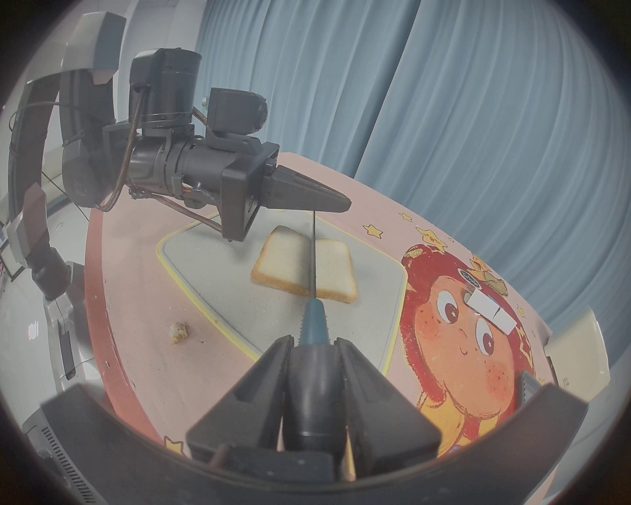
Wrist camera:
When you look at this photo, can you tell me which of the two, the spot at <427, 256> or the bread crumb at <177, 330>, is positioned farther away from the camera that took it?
spot at <427, 256>
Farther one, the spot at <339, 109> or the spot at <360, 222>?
spot at <339, 109>
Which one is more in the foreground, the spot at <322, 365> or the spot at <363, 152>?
spot at <322, 365>
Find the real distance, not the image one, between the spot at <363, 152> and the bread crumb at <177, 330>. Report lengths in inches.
41.7
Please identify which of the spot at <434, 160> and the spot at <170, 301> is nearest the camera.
spot at <170, 301>
